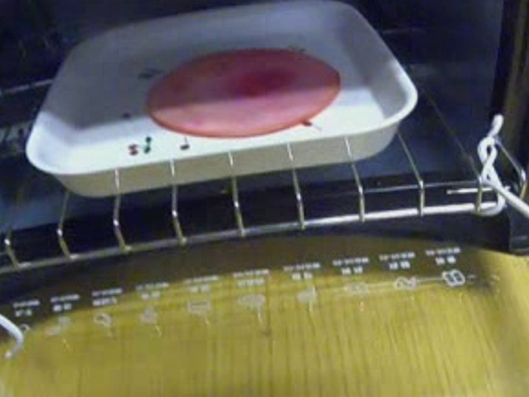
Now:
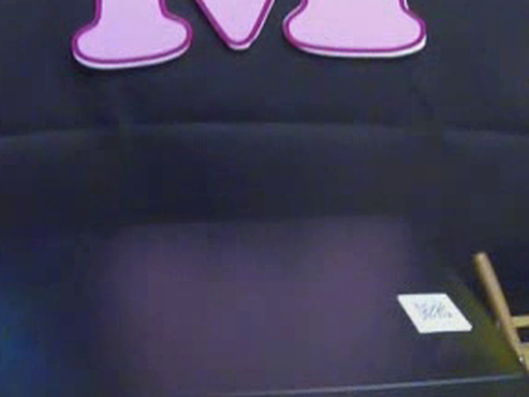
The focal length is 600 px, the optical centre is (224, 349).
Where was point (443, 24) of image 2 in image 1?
out of view
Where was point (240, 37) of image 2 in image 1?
out of view
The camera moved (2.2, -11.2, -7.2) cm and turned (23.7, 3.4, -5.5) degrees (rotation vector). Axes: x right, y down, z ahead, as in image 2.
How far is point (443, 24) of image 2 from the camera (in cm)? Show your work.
Same point in image 1: out of view, so can't triangulate
Depth ≈ 56.2 cm
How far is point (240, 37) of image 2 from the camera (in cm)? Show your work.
Same point in image 1: out of view, so can't triangulate
Depth ≈ 55.2 cm
